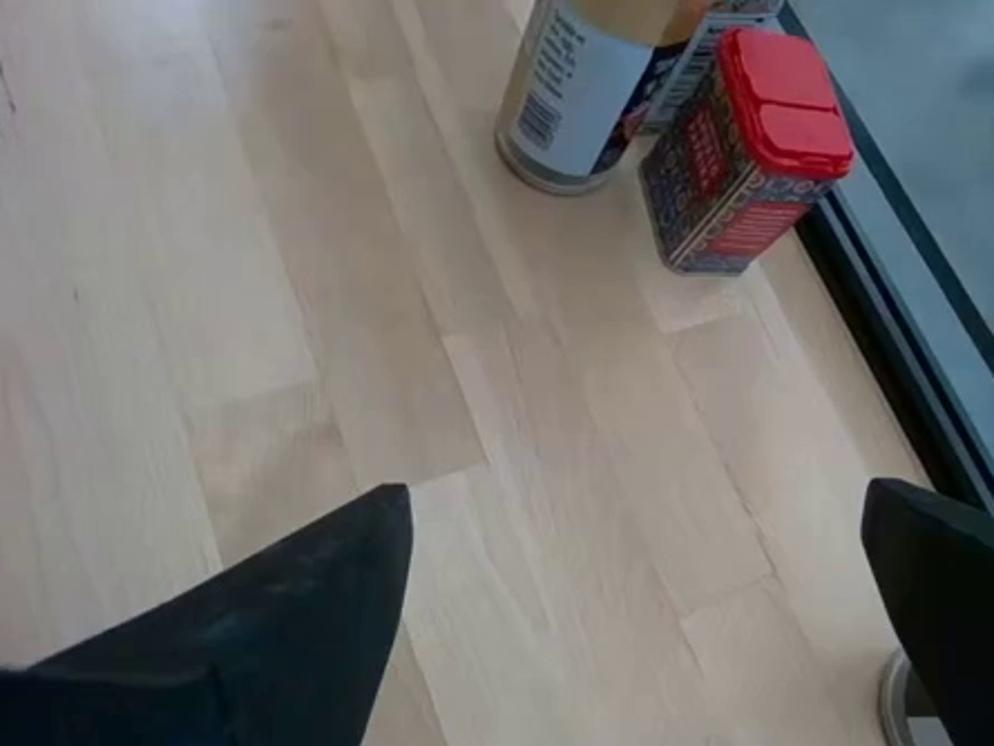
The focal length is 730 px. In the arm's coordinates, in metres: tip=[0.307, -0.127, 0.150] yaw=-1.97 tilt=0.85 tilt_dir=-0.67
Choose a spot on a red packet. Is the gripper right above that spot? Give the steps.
Red packet: pixel (747, 144)
Where the gripper would land: (455, 654)
Gap right in the image ≈ 0.081 m
Gap up in the image ≈ 0.172 m
Image right, in the arm's axes = (cos(yaw), sin(yaw)) = (cos(-1.97), sin(-1.97)) = (-0.389, -0.921)
Image up, in the arm's axes = (-sin(yaw), cos(yaw)) = (0.921, -0.389)
Move = gap right × image right + gap up × image up = 0.081 × (-0.389, -0.921) + 0.172 × (0.921, -0.389) = (0.127, -0.142) m
Target = tip + move = (0.307, -0.127) + (0.127, -0.142) = (0.434, -0.269) m
Distance to move = √(0.127² + (-0.142)²) = 0.191 m
Lined up (within 0.02 m)? 0.191 ≥ 0.02, so no
